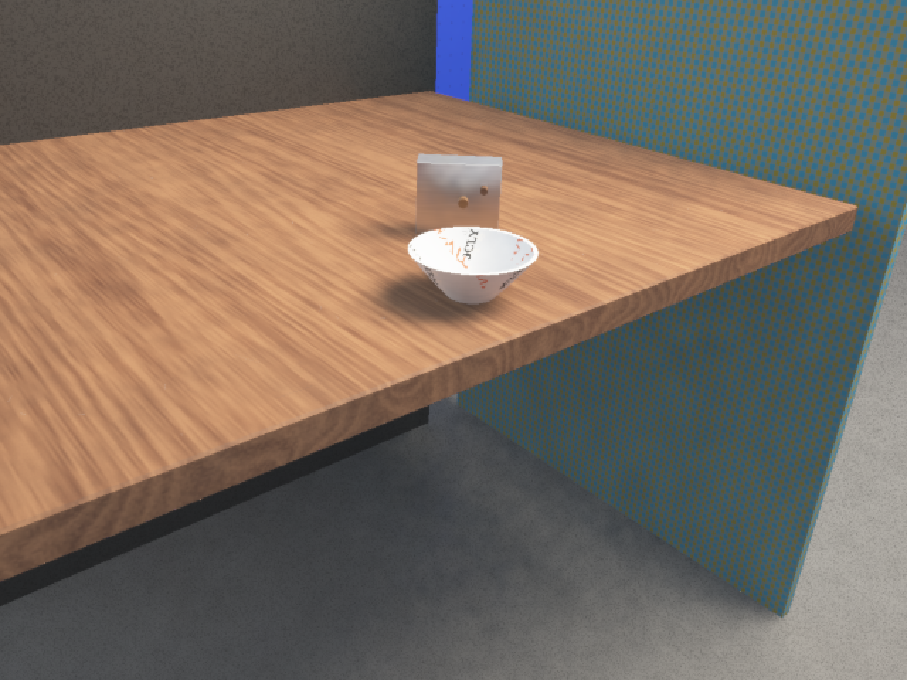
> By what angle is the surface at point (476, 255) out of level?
50°
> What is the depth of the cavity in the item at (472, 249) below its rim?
1.3 inches
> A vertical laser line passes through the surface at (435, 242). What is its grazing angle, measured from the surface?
37°
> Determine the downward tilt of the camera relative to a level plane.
28°
